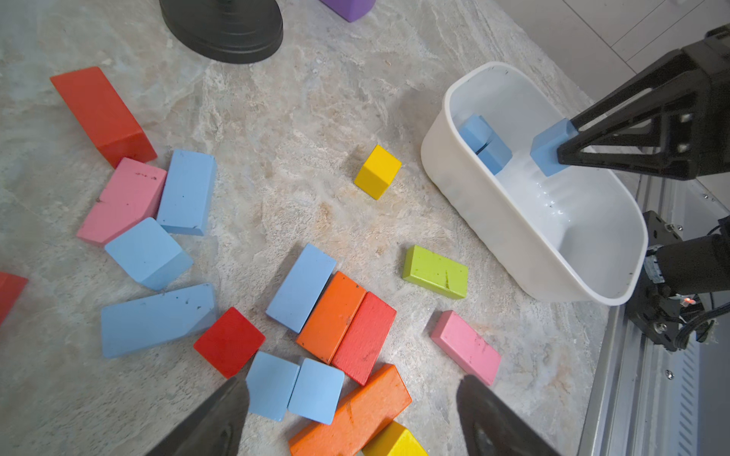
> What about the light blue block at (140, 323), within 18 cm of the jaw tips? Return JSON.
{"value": true}
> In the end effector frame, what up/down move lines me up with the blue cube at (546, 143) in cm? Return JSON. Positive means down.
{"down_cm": -5.5}
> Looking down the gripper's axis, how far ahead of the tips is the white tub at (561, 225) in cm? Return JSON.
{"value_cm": 23.6}
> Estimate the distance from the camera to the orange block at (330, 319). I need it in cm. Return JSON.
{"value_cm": 18.8}
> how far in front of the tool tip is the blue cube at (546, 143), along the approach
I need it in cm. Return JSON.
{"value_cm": 18.9}
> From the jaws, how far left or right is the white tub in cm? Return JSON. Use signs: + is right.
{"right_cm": 26.5}
